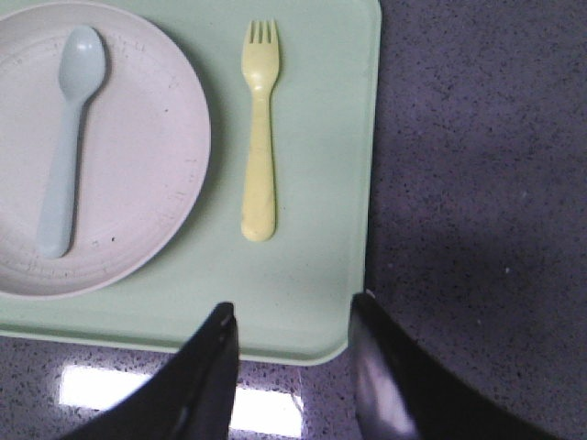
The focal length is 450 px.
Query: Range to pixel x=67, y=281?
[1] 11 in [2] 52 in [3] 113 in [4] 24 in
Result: 1
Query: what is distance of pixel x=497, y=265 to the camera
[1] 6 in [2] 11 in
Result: 2
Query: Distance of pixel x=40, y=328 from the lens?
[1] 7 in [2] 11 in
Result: 2
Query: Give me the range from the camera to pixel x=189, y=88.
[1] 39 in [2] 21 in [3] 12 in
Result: 3
